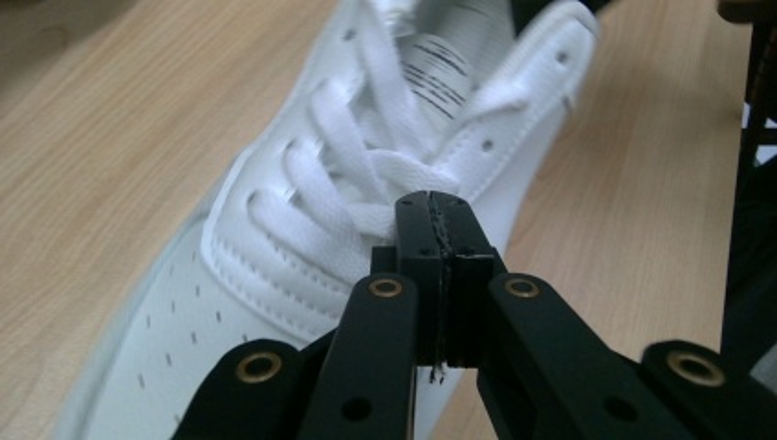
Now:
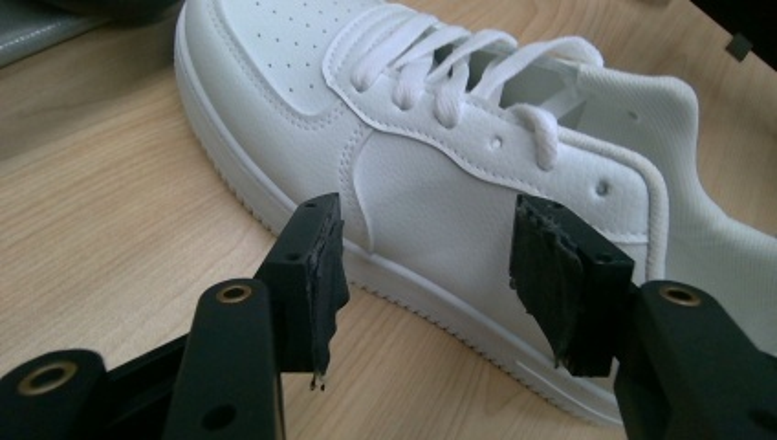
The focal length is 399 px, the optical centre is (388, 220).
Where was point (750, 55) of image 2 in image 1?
out of view
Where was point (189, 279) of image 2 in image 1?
out of view
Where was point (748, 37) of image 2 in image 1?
out of view
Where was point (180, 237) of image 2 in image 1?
out of view
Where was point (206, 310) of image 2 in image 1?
on the gripper
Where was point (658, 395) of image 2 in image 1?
on the gripper
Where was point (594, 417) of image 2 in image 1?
out of view
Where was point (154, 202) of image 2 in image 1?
out of view
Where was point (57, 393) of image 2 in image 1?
on the gripper
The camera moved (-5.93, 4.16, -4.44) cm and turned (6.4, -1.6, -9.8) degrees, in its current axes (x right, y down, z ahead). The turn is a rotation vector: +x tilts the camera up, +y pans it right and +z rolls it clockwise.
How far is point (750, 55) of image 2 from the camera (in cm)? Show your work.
Match in image 1: out of view, so can't triangulate
Estimated depth ≈ 40.4 cm
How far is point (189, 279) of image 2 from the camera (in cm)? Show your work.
Match in image 1: out of view, so can't triangulate
Estimated depth ≈ 15.4 cm
